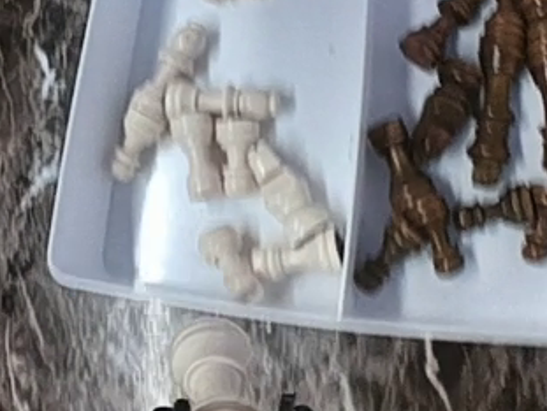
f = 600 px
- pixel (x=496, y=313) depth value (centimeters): 20.2
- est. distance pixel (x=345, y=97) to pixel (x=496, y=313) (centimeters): 9.6
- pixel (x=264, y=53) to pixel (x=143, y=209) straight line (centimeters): 7.8
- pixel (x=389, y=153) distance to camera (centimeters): 20.5
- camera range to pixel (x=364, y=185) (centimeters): 21.5
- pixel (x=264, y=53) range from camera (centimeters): 23.0
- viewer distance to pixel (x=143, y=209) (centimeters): 23.5
